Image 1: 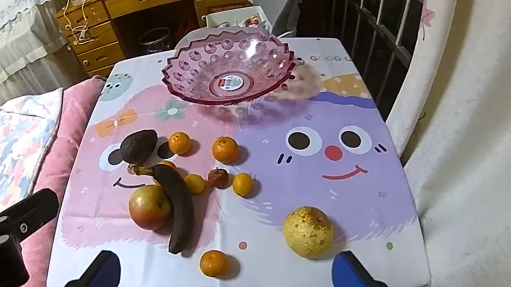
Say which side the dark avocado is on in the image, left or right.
Left.
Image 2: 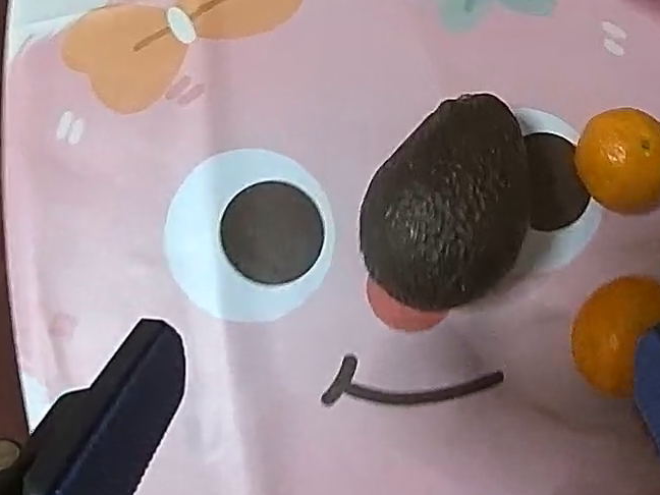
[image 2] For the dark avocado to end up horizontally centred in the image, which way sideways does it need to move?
Left.
